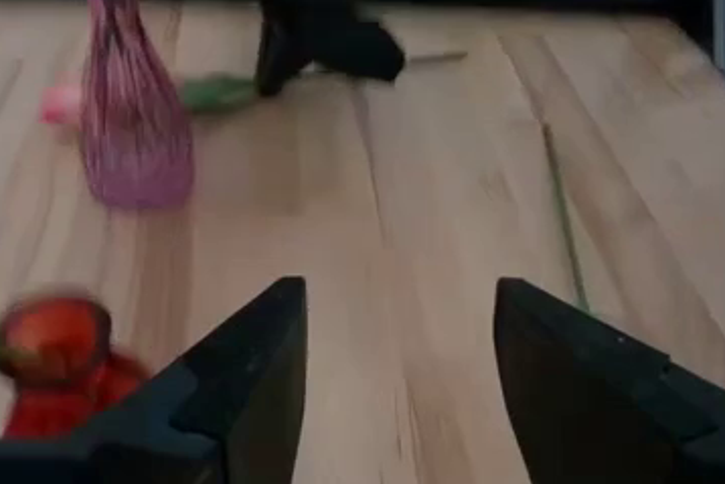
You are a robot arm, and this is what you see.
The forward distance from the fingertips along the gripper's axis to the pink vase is 10.7 inches.
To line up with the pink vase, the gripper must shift left.
